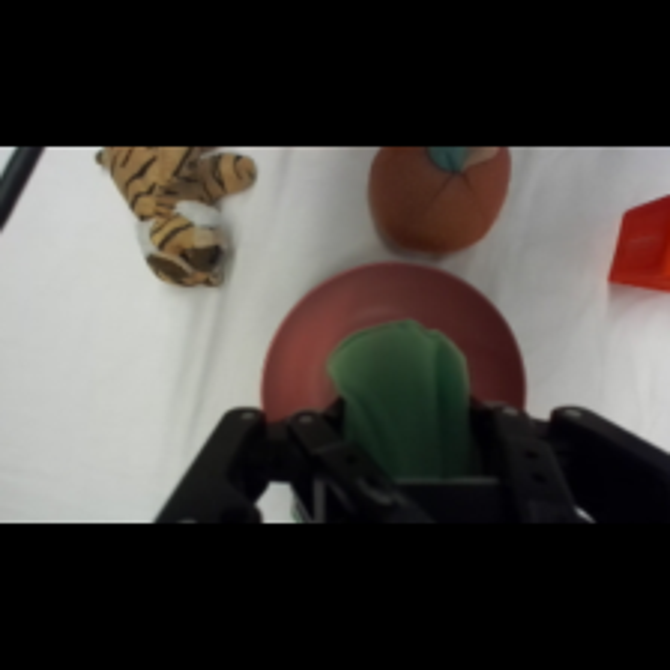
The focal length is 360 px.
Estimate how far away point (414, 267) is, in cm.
23.6
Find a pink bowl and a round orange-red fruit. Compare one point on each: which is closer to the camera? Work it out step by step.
Pink bowl: pixel (306, 336), depth ≈ 27.1 cm
Round orange-red fruit: pixel (438, 195), depth ≈ 22.6 cm
Compare the depths: 22.6 < 27.1
Closer: round orange-red fruit
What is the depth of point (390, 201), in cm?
24.0
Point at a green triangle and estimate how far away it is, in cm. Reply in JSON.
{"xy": [402, 396], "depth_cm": 13.2}
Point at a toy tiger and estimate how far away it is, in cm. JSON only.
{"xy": [177, 204], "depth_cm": 25.0}
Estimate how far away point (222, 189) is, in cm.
28.1
